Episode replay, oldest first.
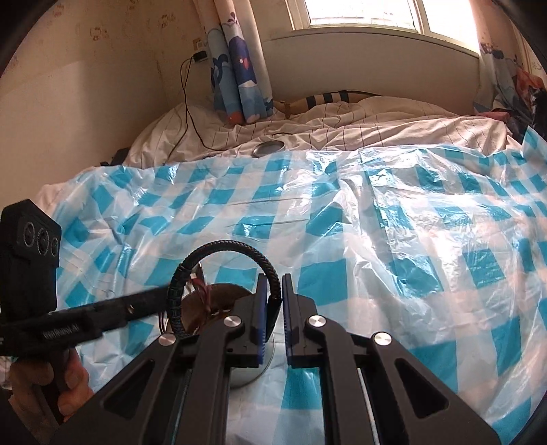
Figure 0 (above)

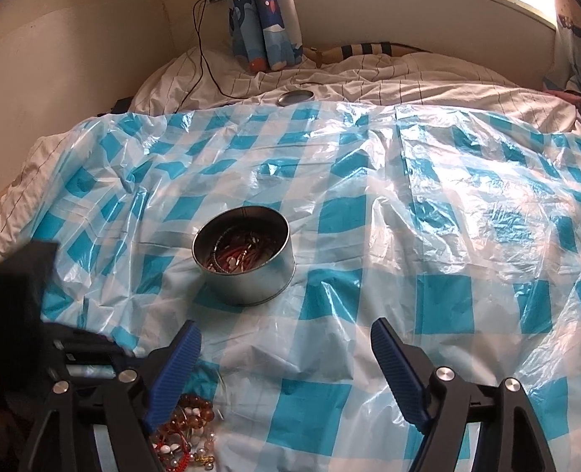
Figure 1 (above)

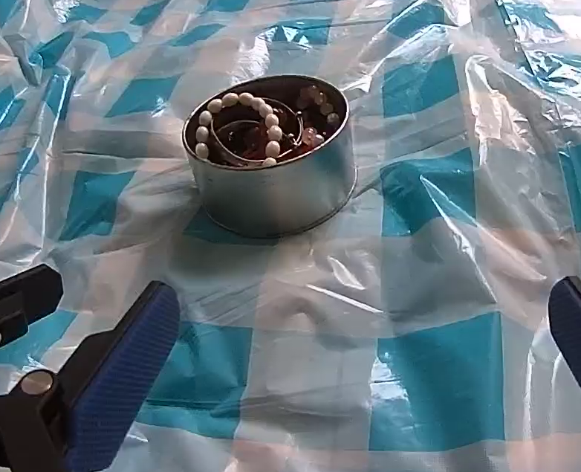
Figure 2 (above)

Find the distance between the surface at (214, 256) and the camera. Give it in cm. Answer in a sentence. Along the camera's viewing axis, the surface at (214, 256) is 24.5 cm out.
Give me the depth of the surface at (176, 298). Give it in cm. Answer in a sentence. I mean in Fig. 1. The scene depth at the surface at (176, 298) is 25.5 cm.
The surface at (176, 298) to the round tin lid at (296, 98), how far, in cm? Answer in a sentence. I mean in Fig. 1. Going straight from the surface at (176, 298) to the round tin lid at (296, 98) covers 60.4 cm.
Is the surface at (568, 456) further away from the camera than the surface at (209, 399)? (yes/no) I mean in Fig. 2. no
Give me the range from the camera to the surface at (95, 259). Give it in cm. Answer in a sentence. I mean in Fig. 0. Along the camera's viewing axis, the surface at (95, 259) is 30.4 cm out.
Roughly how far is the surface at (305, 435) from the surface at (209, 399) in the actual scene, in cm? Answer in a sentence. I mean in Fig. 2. The distance from the surface at (305, 435) to the surface at (209, 399) is 4.8 cm.
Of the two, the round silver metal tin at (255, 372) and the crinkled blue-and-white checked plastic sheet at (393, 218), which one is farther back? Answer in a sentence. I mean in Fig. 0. Seen from the camera, of the round silver metal tin at (255, 372) and the crinkled blue-and-white checked plastic sheet at (393, 218) the further one is the crinkled blue-and-white checked plastic sheet.
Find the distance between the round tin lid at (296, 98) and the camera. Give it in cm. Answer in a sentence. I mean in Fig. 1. From the lens, the round tin lid at (296, 98) is about 63.8 cm away.
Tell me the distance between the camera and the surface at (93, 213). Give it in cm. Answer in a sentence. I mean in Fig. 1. The surface at (93, 213) sits 36.0 cm from the camera.
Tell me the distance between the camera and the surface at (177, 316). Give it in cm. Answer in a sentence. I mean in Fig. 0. Relative to the camera, the surface at (177, 316) sits at a depth of 10.9 cm.
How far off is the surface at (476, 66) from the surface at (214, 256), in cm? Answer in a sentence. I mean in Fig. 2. The actual distance between the surface at (214, 256) and the surface at (476, 66) is close to 22.1 cm.
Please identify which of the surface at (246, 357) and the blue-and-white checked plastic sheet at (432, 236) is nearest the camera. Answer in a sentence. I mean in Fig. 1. The nearer to the camera, of the surface at (246, 357) and the blue-and-white checked plastic sheet at (432, 236), is the surface at (246, 357).
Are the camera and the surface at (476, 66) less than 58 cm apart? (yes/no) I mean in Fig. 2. yes
